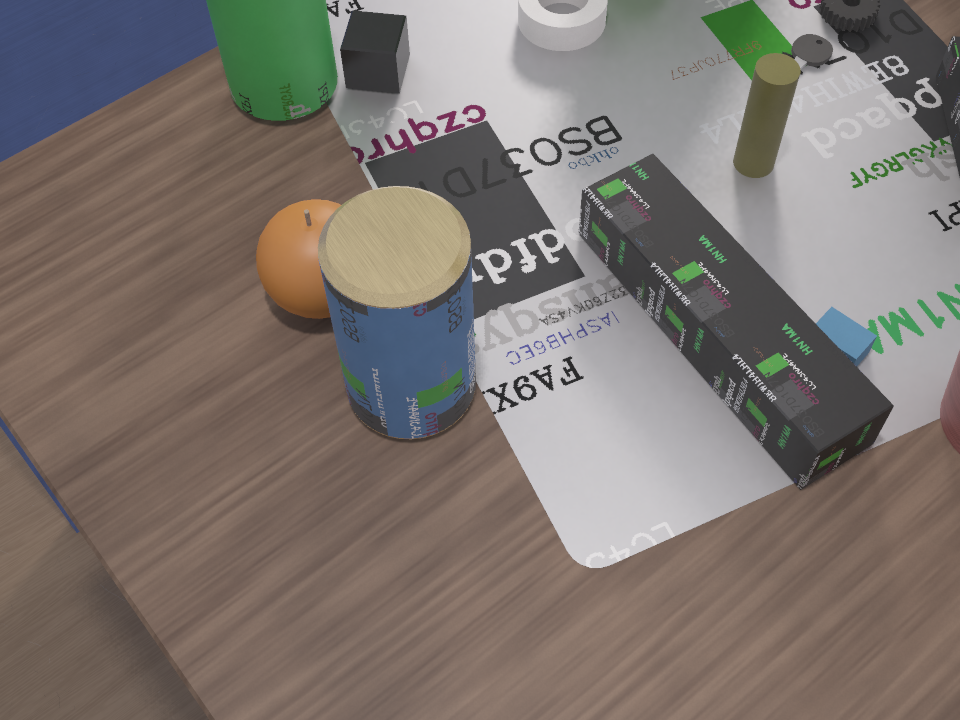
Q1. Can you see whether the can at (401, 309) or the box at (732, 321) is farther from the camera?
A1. The box

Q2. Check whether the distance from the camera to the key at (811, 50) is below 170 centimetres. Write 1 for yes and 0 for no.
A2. 1

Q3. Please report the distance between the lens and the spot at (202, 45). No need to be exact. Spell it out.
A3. One hundred fifteen centimetres

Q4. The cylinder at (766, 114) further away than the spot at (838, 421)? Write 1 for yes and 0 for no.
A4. 1

